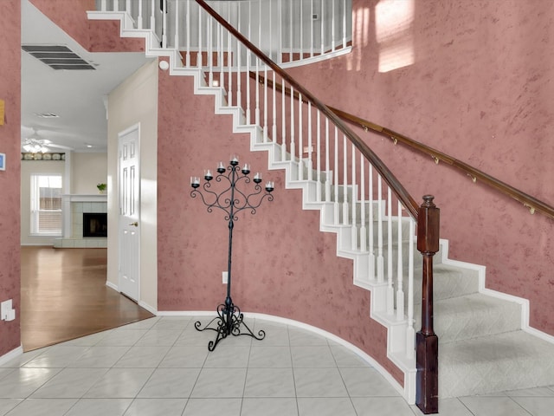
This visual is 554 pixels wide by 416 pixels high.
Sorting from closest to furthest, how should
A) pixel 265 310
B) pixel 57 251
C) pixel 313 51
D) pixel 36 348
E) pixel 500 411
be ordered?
pixel 500 411 → pixel 36 348 → pixel 265 310 → pixel 313 51 → pixel 57 251

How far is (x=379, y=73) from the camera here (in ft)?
12.0

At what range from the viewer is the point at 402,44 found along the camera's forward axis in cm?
346

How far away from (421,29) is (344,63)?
0.96m

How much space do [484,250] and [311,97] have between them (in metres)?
2.04

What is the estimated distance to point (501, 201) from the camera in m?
2.70

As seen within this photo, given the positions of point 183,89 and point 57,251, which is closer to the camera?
point 183,89

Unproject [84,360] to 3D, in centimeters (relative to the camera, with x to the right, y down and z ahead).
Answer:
(-152, 120, 254)

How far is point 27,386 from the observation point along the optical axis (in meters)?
2.16

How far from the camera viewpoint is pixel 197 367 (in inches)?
95.6

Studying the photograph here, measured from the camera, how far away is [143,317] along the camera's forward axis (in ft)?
11.5

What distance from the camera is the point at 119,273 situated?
4.55 meters

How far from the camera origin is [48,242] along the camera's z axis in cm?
963

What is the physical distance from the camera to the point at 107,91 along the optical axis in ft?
16.0

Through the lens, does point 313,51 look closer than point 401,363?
No

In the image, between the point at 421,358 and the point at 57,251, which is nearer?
the point at 421,358

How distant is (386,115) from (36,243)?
1054 centimetres

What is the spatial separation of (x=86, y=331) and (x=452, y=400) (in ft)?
10.3

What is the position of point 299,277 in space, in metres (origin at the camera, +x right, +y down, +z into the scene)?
(0.23, 0.70, 3.24)

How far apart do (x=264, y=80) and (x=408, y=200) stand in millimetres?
2336

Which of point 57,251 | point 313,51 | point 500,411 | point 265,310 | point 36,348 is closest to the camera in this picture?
point 500,411

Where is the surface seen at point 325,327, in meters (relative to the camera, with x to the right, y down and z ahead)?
(0.45, 1.11, 3.01)

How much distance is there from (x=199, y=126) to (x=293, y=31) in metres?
2.19
